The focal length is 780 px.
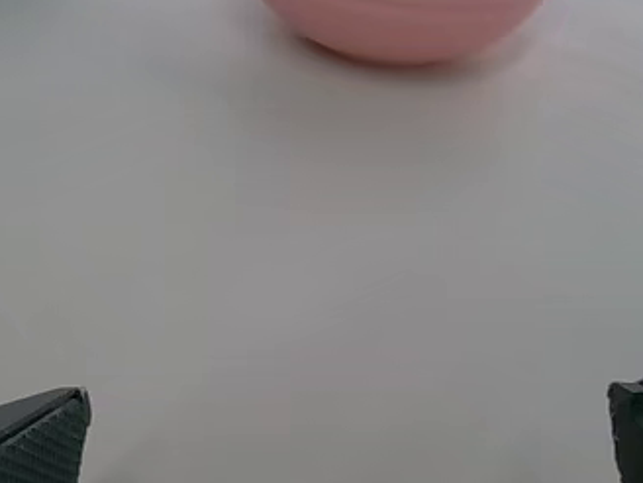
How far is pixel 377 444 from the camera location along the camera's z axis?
0.480 ft

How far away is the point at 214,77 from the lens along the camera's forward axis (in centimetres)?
27.8

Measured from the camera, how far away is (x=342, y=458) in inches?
5.60

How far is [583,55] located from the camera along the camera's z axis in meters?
0.347

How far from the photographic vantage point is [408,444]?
14.7 cm

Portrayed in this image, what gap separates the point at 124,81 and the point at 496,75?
143 millimetres

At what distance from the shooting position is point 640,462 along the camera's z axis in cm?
9.3

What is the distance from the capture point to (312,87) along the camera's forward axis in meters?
0.280

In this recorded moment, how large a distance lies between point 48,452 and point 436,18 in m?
0.217

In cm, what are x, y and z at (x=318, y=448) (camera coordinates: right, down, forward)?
(-0.1, 3.9, 14.3)

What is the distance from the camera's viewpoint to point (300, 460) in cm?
14.0

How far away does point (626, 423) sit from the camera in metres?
0.098

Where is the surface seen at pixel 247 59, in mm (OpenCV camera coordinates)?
(-27, -66, 293)

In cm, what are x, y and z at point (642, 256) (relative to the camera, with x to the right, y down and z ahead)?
(9.0, 0.5, 22.3)

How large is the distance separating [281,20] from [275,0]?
0.043m
